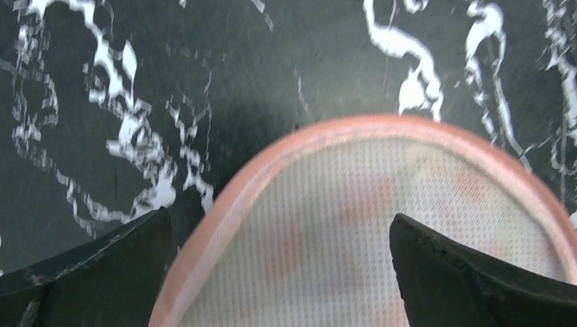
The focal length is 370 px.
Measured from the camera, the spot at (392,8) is 18.0 cm away.
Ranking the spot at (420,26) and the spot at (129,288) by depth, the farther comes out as the spot at (420,26).
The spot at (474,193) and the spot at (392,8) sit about 9.8 cm from each other.
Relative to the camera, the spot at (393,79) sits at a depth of 18.2 cm.
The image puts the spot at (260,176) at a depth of 16.7 cm.
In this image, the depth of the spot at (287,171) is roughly 17.3 cm.
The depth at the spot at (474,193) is 18.2 cm.
